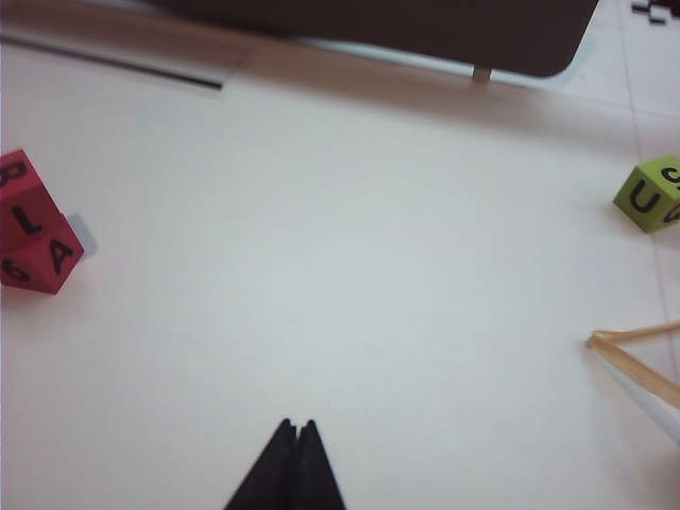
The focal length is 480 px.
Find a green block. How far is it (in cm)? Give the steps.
Pixel: (649, 194)
Edge pixels: (646, 162), (646, 232)
Apparent size = 232 - 162 = 70 px
True size ≈ 7.1 cm
Distance from the camera = focal length × true size / apparent size = 480 × 7.1 / 70 = 48.7 cm
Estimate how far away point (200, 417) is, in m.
0.363
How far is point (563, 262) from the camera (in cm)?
47.2
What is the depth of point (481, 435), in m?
0.365
